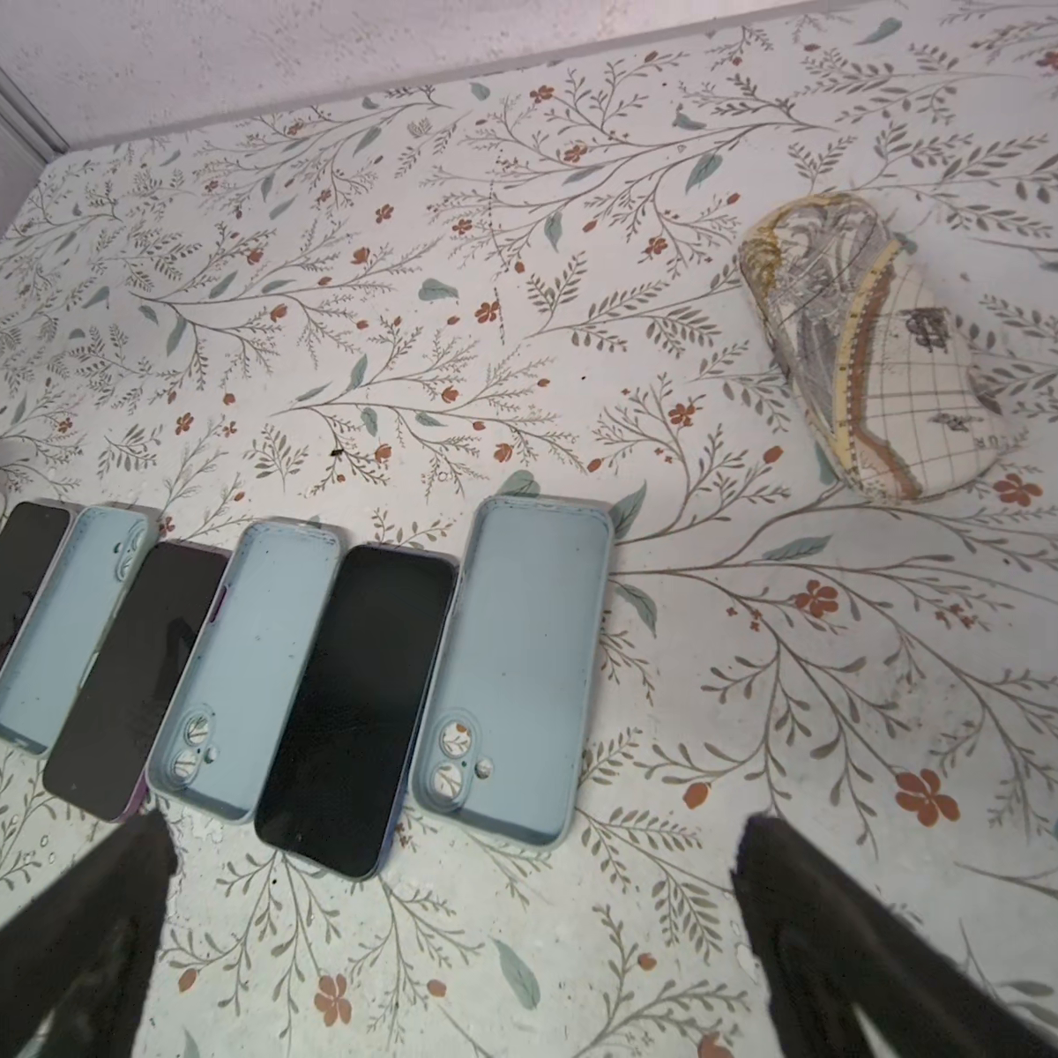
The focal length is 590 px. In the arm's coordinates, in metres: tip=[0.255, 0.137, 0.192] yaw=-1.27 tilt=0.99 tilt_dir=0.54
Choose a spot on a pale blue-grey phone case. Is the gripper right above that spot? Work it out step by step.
Pale blue-grey phone case: at (55, 648)
Where the gripper would land: (611, 855)
Offset right in the image ≈ -0.348 m
Offset up in the image ≈ 0.109 m
Image right, in the arm's axes = (cos(yaw), sin(yaw)) = (cos(-1.27), sin(-1.27)) = (0.296, -0.955)
Image up, in the arm's axes = (-sin(yaw), cos(yaw)) = (0.955, 0.296)
Move = offset right × image right + offset up × image up = -0.348 × (0.296, -0.955) + 0.109 × (0.955, 0.296) = (0.001, 0.365) m
Goal = tip + move = (0.255, 0.137) + (0.001, 0.365) = (0.256, 0.502) m
Length of the move = √(0.001² + 0.365²) = 0.365 m
Lined up (within 0.02 m)? 0.365 ≥ 0.02, so no
